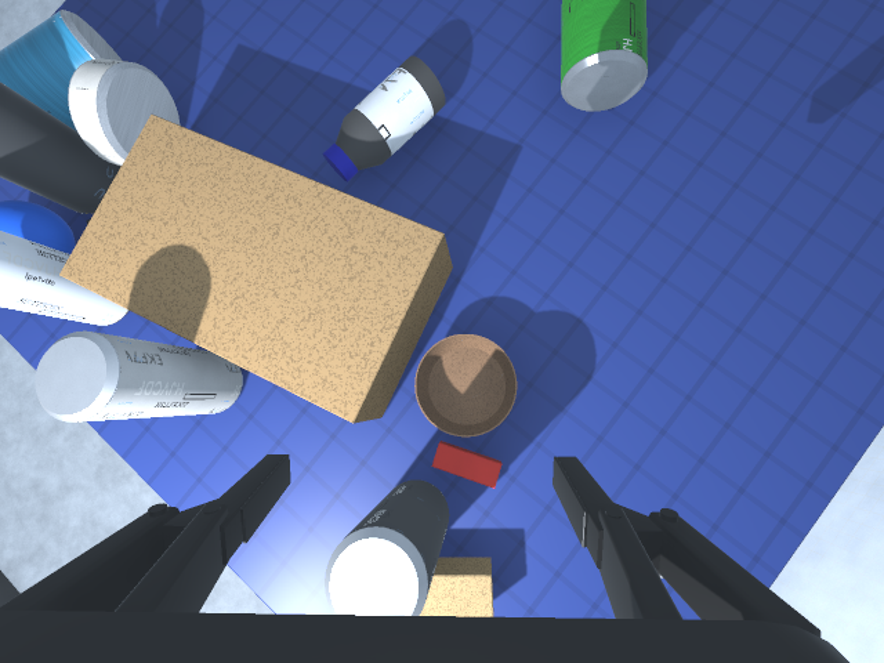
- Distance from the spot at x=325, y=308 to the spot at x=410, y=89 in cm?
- roughly 20.1 cm
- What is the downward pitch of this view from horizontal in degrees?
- roughly 79 degrees
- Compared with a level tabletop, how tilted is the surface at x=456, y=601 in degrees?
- roughly 0 degrees
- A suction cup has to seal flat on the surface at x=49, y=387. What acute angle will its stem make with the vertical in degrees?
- roughly 0 degrees
